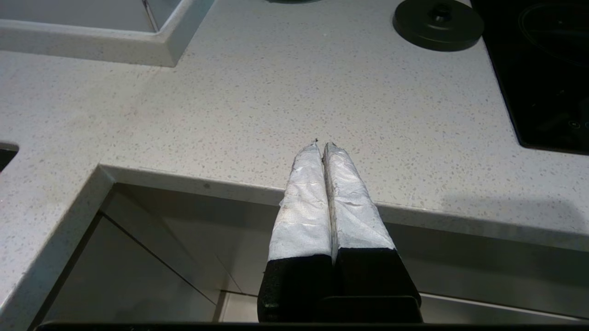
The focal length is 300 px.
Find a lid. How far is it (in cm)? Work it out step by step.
Pixel: (438, 24)
Edge pixels: (393, 25), (483, 25)
Apparent span = 483 − 393 = 90 px
Actual span ≈ 14.2 cm
Depth = focal length × actual span ÷ apparent span = 300 × 14.2 ÷ 90 = 47.3 cm
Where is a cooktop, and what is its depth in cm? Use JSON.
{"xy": [536, 30], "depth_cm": 48.0}
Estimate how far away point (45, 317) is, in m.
0.310
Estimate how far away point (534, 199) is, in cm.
31.5
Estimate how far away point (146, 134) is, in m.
0.368
